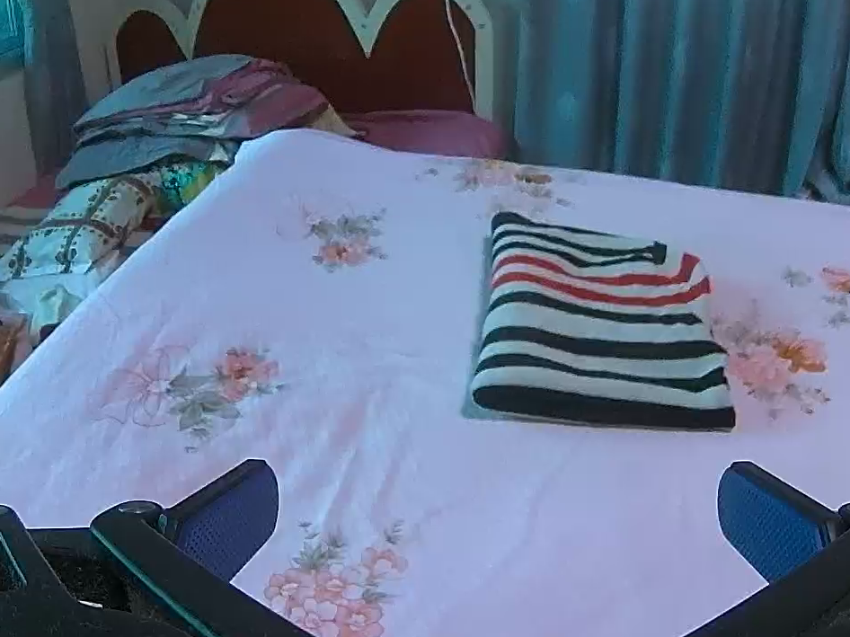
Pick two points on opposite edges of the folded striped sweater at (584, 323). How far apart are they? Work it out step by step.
Actual size: about 21.2 cm
Endpoints: (481, 311), (716, 340)
Apparent size = sqrt((716 - 481)^2 + (340 - 311)^2) = 237 px
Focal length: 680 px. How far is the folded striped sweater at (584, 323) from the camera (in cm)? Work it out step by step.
Depth = focal length * actual size / apparent size = 680 * 21.2 / 237 = 60.8 cm
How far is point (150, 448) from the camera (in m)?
0.500
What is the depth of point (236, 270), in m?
0.712
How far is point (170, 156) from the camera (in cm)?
147.6
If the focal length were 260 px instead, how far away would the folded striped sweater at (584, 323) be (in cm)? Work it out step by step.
Depth = focal length * actual size / apparent size = 260 * 21.2 / 237 = 23.3 cm
